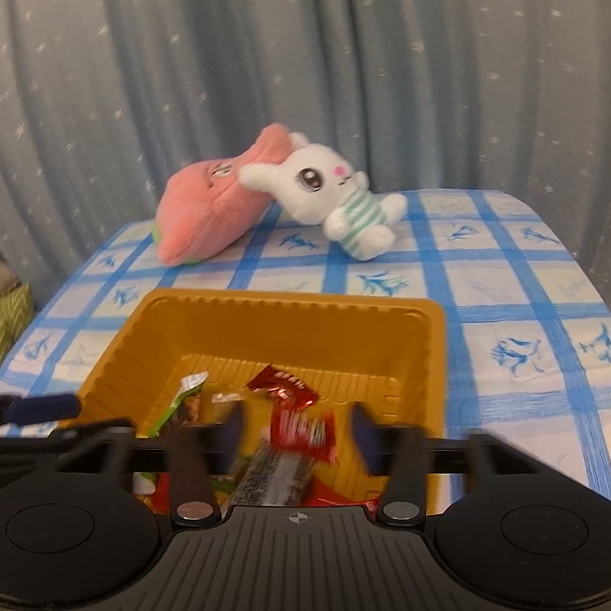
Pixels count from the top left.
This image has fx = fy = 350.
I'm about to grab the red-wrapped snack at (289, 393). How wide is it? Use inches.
1.1
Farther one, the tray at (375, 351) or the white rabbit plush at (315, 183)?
white rabbit plush
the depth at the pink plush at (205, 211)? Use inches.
16.3
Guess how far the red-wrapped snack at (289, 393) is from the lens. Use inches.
10.9
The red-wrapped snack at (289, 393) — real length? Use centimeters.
5.1
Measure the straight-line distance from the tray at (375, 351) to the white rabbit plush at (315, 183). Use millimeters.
200
